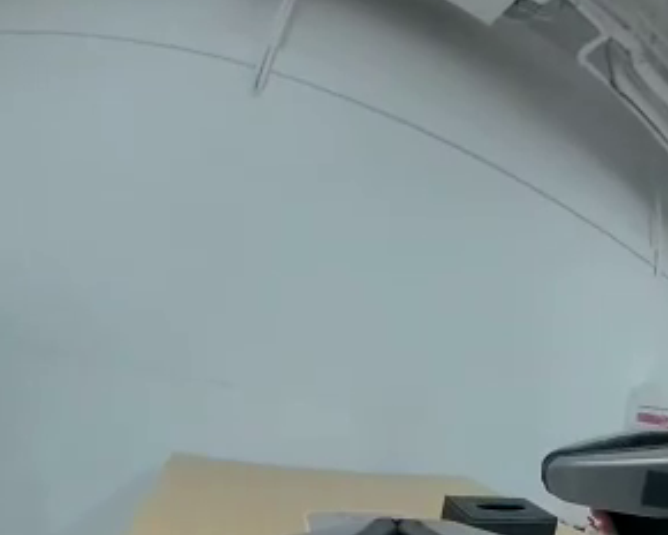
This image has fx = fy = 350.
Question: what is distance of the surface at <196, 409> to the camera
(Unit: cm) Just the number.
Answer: 101.5

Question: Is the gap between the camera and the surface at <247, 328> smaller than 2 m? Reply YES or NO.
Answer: YES

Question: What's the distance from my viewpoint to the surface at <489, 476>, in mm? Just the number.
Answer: 1189

